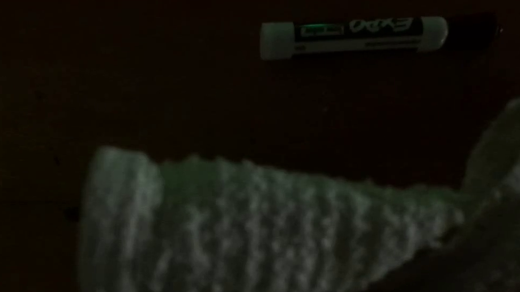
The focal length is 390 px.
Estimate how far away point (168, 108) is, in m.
0.221
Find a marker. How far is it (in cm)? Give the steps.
Location: (356, 36)
Edge pixels: (259, 42), (500, 30)
Apparent span = sqrt((500 - 259)**2 + (42 - 30)**2) = 241 px
Actual span ~ 12.2 cm
Distance from the camera = focal length * actual span / apparent span = 390 * 12.2 / 241 = 19.7 cm
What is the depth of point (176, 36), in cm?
21.6
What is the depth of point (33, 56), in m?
0.220
